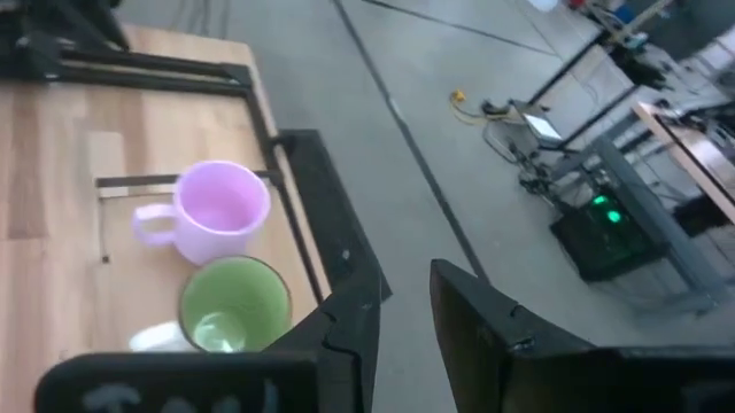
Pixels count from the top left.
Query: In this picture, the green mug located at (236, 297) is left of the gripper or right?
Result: The answer is left.
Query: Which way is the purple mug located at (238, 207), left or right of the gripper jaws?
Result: Confirmed: left.
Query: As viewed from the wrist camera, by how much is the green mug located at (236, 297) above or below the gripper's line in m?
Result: 0.192 m down relative to the gripper axis.
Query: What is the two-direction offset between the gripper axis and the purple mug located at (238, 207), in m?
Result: You'd move 0.176 m left and 0.107 m down.
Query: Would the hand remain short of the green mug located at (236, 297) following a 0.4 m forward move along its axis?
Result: No.
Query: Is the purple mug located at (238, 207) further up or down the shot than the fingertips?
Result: In the shot, the purple mug located at (238, 207) appears further up.
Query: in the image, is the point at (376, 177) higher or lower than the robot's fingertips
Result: The point at (376, 177) is higher in the image.
